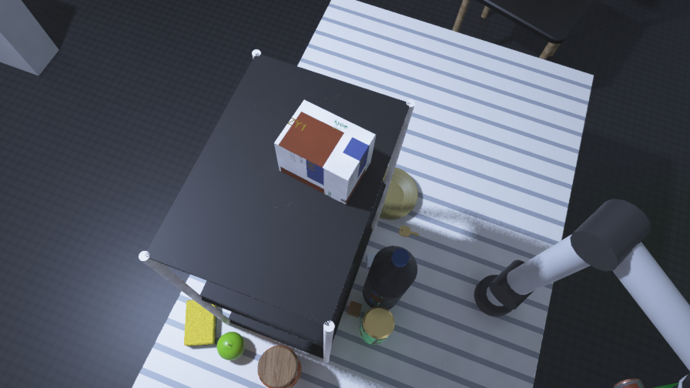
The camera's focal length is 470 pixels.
Please report the distance between the lens and the surface at <48, 165>. Give it in centimetres. Digits only. 198.8
What's the z-distance of the block at <354, 309> from the camera in centimetres? Digits only. 108.0
Any idea how far the can at <376, 325> is from the box at <324, 151> in centimetres? Digits only. 53.2
At what distance from the camera does the bottle at <389, 276> appear in centimetres? Digits only. 87.5
Is it the case that the surface at <593, 234> is closer to the camera than the can at <376, 325>? Write 1 for yes and 0 for no. 1
From where the camera stands, is the surface at <234, 322> or the box at <324, 151> closer? box at <324, 151>
